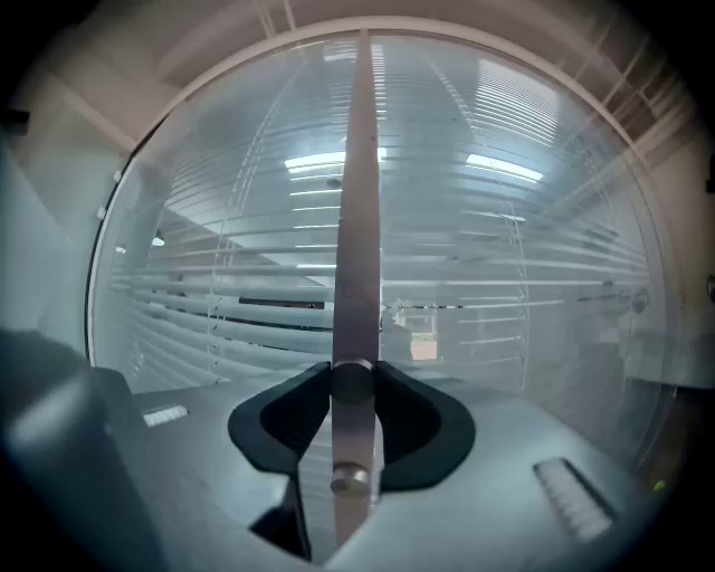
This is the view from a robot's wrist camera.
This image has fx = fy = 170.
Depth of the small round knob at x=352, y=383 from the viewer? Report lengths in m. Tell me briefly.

Depth: 0.097 metres.

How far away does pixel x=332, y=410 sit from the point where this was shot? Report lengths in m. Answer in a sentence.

That's 0.097 metres.

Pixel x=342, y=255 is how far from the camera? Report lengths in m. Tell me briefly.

Maybe 0.112 metres.

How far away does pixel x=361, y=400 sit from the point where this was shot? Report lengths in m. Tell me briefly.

Estimated at 0.096 metres.

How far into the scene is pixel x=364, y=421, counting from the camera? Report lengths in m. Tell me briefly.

Around 0.096 metres.

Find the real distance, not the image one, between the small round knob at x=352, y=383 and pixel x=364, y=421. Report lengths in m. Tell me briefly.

Estimated: 0.032 metres.

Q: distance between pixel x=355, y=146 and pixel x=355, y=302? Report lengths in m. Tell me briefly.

Approximately 0.129 metres.

